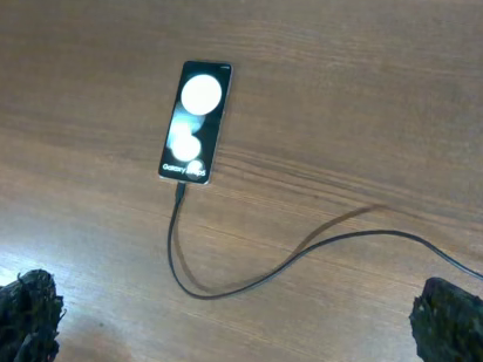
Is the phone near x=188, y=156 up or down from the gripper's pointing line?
Down.
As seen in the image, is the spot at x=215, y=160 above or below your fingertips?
Above.
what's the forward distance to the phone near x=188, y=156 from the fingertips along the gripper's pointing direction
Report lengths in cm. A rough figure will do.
38 centimeters.
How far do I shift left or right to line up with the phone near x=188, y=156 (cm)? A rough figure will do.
Left: 7 centimeters.
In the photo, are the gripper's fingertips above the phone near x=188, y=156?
No.
